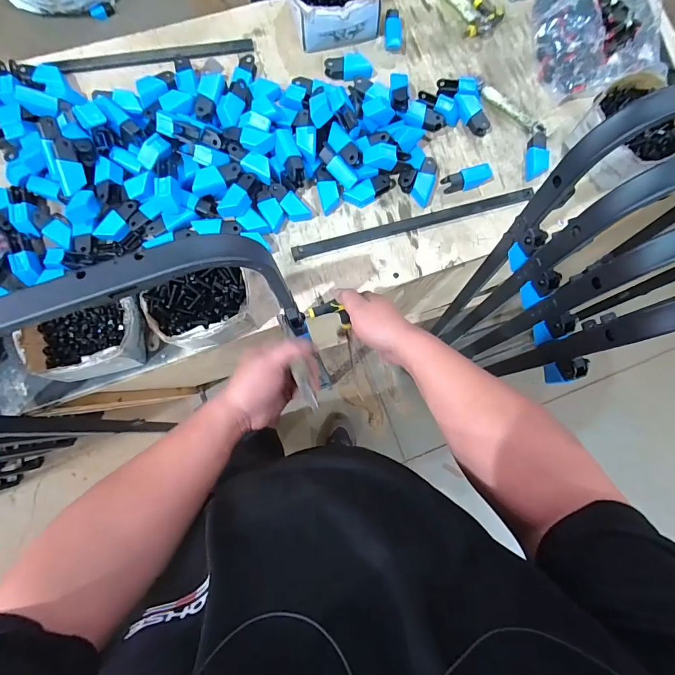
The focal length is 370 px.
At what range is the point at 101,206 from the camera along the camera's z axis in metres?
0.640

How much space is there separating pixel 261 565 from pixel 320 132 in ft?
2.131

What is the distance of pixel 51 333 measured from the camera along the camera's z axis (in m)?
0.612

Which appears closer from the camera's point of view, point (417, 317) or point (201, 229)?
point (201, 229)

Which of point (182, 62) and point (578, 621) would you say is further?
point (182, 62)

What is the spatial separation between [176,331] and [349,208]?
36.1 cm

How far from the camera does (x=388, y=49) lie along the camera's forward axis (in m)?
0.717

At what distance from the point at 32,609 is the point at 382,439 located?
113.9cm

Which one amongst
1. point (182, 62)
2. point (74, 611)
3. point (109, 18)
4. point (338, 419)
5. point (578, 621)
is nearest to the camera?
point (578, 621)

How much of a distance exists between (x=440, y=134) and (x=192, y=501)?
0.724 meters

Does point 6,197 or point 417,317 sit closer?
point 6,197

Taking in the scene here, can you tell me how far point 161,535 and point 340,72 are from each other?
780 mm

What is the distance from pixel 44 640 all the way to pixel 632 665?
348mm

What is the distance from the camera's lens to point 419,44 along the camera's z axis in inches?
28.99

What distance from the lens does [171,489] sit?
35.9 cm

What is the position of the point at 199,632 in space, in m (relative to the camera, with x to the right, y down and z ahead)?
(-0.076, 0.165, 0.213)

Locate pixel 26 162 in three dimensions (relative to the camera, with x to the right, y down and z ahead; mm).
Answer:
(-506, -286, 630)

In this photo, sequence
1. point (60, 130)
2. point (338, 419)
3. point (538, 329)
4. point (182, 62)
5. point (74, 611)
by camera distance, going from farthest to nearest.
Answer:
1. point (338, 419)
2. point (182, 62)
3. point (60, 130)
4. point (538, 329)
5. point (74, 611)

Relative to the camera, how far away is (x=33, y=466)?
1.332m

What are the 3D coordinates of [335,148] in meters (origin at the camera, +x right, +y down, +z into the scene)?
(-0.002, -0.323, 0.638)

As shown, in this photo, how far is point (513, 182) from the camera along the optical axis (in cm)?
68.1

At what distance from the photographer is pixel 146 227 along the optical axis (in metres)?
0.652

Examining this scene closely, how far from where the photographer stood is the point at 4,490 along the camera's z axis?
1.313 m
